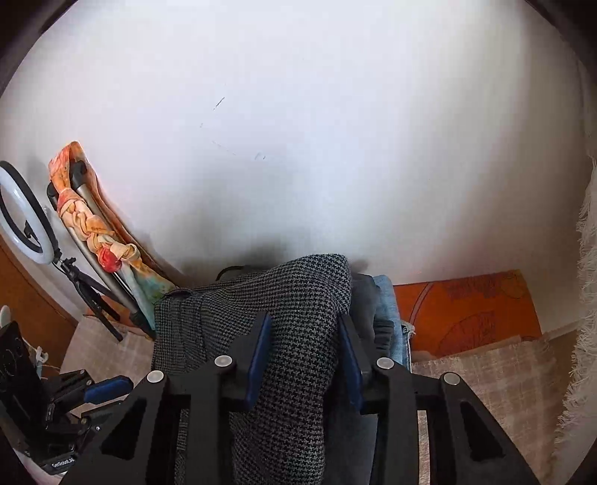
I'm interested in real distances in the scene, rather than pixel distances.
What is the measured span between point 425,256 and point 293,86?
0.559ft

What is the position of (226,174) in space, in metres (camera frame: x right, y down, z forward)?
(-0.055, -0.061, 0.156)

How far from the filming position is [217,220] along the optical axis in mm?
192

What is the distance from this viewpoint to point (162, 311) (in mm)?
189

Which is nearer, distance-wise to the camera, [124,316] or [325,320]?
[325,320]

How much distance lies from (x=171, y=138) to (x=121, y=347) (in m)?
0.450

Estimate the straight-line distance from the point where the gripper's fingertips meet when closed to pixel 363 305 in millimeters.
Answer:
40

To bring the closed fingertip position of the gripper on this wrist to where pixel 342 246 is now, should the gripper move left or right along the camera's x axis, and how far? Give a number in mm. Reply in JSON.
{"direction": "right", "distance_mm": 33}

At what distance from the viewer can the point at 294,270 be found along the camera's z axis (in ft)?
0.417

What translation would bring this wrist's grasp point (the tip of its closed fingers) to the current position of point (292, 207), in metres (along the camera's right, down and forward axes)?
(-0.008, -0.074, 0.041)

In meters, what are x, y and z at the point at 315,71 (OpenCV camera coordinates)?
(0.008, -0.102, 0.096)

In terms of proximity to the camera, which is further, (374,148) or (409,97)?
(374,148)

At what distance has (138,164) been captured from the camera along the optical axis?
0.502 ft

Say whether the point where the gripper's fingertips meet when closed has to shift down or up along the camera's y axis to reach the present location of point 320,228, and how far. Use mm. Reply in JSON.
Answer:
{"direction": "up", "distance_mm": 60}

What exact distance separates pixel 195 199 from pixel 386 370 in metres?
0.184

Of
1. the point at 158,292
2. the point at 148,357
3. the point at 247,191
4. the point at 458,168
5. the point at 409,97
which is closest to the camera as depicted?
the point at 409,97

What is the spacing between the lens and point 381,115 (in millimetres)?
109

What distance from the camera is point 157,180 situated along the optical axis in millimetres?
165

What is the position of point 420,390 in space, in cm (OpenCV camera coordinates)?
(4.0, 4.5, 6.1)

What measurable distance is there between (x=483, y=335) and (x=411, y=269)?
12.3cm

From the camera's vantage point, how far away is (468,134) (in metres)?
0.101

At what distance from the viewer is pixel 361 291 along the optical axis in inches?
5.79

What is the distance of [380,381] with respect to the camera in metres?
0.068

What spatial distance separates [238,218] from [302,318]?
11.3cm

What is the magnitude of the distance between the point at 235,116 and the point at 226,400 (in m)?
0.150

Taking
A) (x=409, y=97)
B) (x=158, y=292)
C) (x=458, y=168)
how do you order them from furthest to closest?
(x=158, y=292)
(x=458, y=168)
(x=409, y=97)

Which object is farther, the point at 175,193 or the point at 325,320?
the point at 175,193
